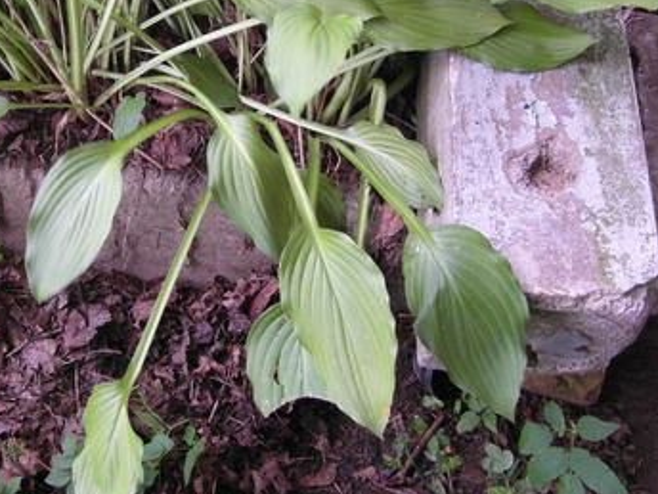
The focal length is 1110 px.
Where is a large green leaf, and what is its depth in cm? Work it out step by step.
Location: (343, 320)
Edges: (305, 226), (381, 431)
Span in the image = √((381 − 305)² + (431 − 226)²) = 219 px
True span ≈ 15.1 cm
Depth = focal length × true span ÷ span in the image = 1110 × 15.1 ÷ 219 = 76.5 cm
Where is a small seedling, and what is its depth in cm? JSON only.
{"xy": [569, 462], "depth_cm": 85.4}
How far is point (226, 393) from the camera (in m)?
0.945
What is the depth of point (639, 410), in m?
0.920
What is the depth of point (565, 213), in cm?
82.0
